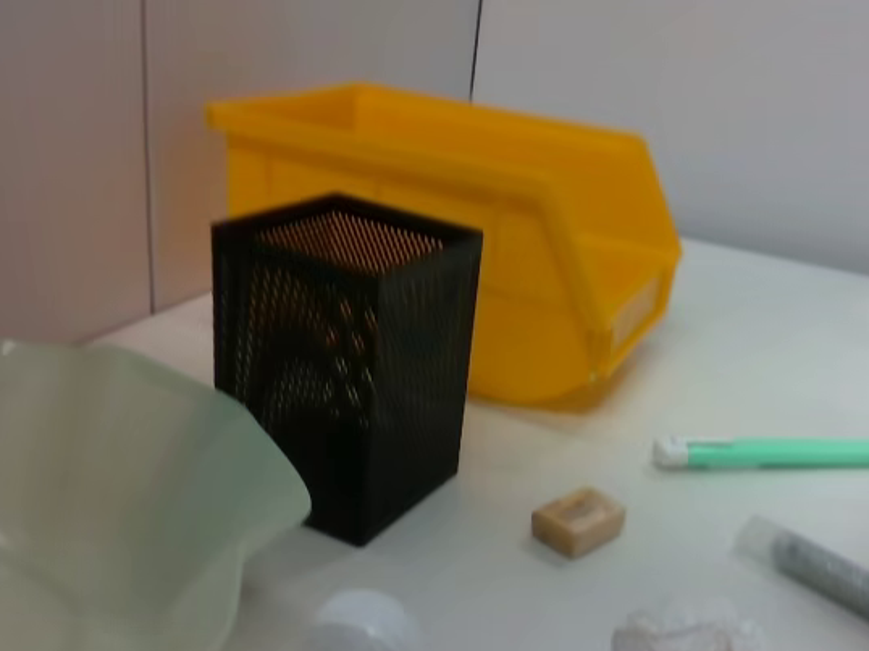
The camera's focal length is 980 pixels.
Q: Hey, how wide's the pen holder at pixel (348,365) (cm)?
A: 9.9 cm
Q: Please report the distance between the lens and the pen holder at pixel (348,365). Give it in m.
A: 0.339 m
